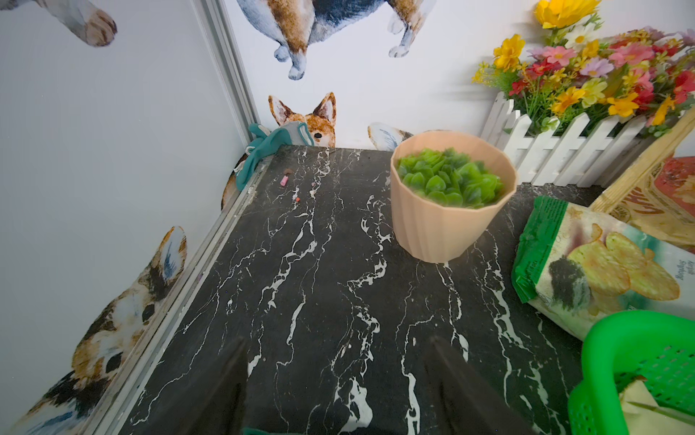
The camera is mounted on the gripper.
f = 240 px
Q1. Exercise: find the lateral displacement from the fingertips to the green basket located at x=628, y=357. (Unit: meters)
A1. right 0.245 m

Q2. what is distance of the green basket to the camera
(Unit: meters)
A2. 0.206 m

Q3. on the wrist cam picture how far up or down is the green basket from where the fingers aim
(Unit: meters)
A3. down 0.108 m

